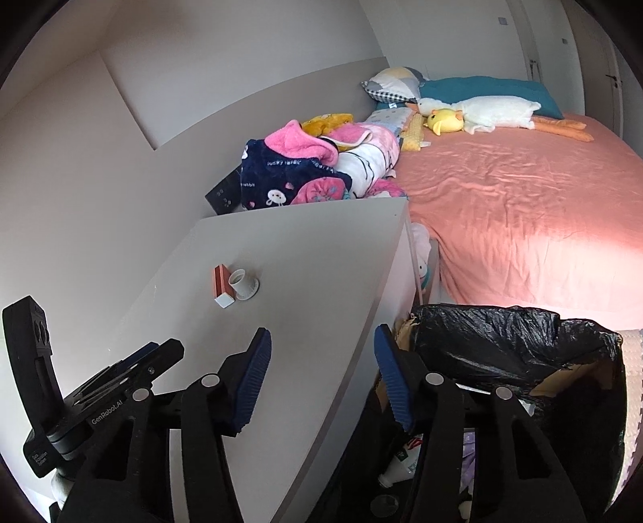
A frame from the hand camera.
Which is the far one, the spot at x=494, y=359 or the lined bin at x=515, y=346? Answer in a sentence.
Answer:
The more distant is the spot at x=494, y=359.
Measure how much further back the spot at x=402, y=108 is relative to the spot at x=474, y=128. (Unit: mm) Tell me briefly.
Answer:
298mm.
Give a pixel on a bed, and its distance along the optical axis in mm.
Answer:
x=523, y=209, 547mm
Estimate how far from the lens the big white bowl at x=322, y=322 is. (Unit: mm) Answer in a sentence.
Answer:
I don't see any big white bowl in this image.
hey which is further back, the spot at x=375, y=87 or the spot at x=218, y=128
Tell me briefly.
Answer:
The spot at x=375, y=87.
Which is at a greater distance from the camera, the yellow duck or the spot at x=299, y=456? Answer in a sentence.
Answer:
I think the yellow duck.
